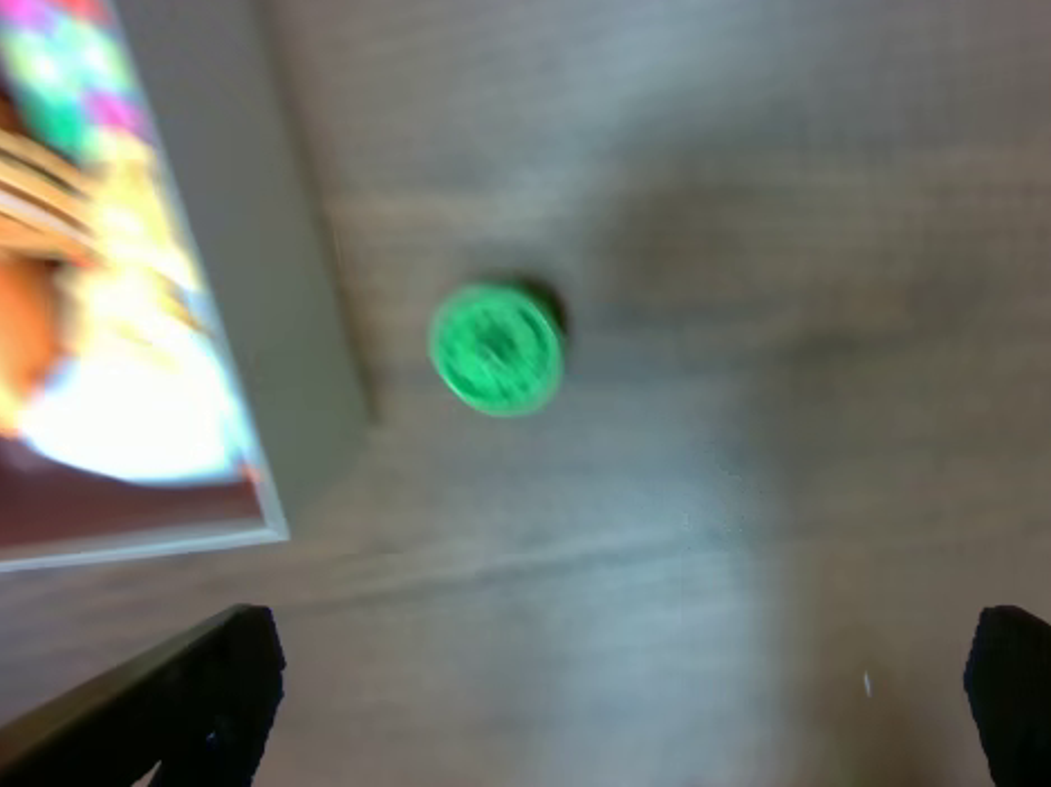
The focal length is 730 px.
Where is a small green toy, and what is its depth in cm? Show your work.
Position in the image: (496, 335)
Endpoints: (431, 350), (561, 350)
Apparent size = 561 − 431 = 130 px
Real size ≈ 5.3 cm
Depth = focal length × real size / apparent size = 730 × 5.3 / 130 = 29.8 cm
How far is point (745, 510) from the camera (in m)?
0.334
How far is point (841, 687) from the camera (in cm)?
36.4
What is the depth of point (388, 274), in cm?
30.8
